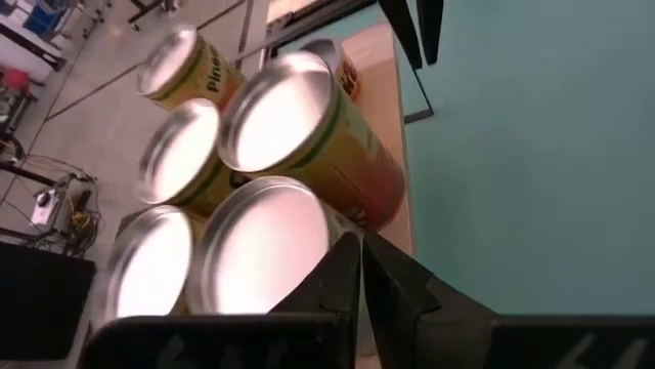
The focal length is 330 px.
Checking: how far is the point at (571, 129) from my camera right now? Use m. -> 0.317 m.
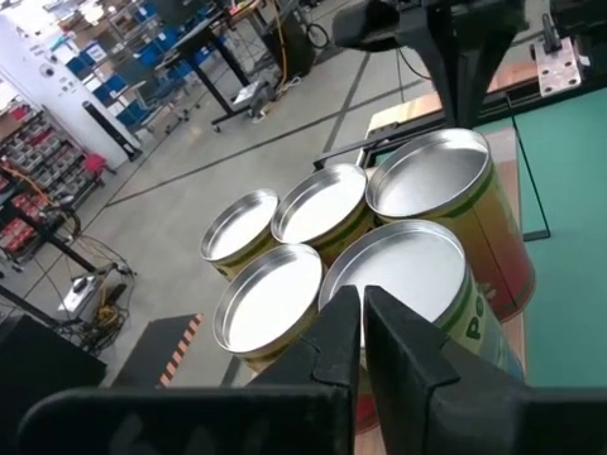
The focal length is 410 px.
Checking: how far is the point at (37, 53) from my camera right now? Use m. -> 5.030 m.
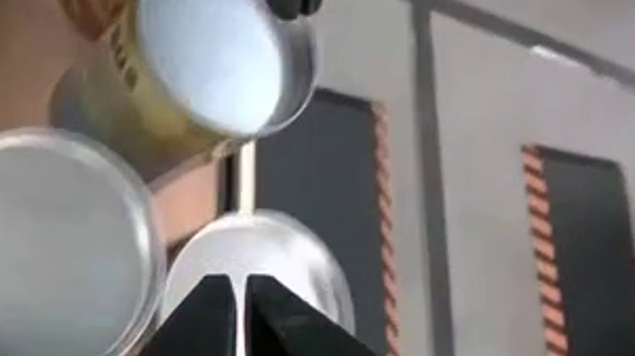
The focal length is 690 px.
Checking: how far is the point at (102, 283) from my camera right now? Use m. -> 0.181 m.
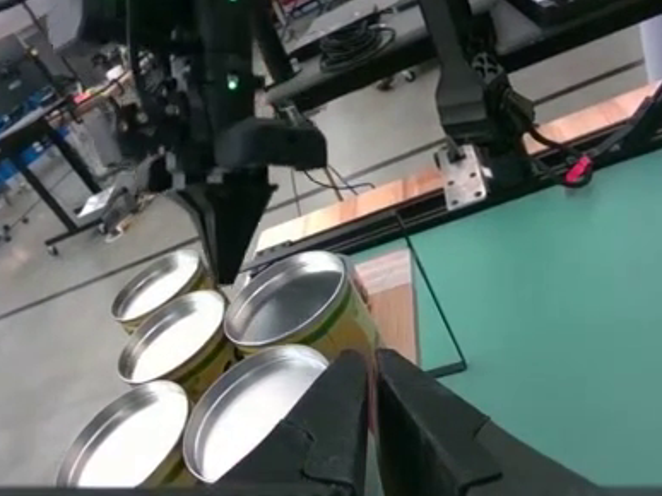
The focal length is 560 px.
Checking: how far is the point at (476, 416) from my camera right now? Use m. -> 0.075 m.
